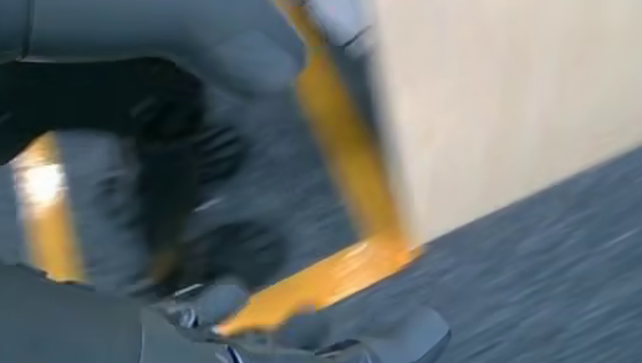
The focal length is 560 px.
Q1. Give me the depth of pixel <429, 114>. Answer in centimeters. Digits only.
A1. 49.0

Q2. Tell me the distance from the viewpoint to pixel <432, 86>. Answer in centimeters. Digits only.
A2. 45.5

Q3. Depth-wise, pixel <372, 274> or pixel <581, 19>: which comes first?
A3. pixel <581, 19>

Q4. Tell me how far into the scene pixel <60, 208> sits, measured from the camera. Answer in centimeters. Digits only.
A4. 92.2

